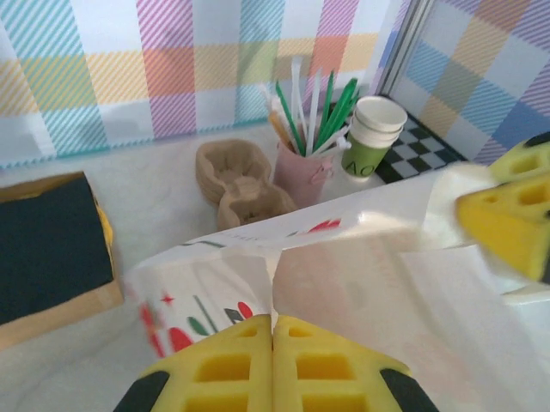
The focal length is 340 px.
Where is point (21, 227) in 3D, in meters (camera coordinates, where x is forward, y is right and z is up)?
(0.442, -0.330, -0.028)

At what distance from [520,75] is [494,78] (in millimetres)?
47

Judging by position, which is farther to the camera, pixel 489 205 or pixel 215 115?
pixel 215 115

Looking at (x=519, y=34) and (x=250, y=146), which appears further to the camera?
(x=519, y=34)

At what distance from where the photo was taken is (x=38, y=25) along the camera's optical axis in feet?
1.535

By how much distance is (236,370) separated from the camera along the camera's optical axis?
7.1cm

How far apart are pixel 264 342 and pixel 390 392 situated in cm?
2.8

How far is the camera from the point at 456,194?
0.477ft

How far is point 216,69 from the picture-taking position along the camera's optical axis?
64.3 centimetres

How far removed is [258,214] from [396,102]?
59.9 centimetres

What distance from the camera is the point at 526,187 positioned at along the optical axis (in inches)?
5.07

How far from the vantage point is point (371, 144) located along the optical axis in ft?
1.904

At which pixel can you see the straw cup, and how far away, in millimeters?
(301, 171), 525 millimeters

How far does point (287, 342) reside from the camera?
0.239 feet

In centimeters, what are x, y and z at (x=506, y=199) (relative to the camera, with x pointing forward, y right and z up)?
(13.1, 9.2, 0.3)

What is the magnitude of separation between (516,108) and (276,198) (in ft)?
1.730

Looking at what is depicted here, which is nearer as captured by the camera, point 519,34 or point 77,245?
point 77,245

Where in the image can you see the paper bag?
[216,283]

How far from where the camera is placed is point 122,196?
21.85 inches
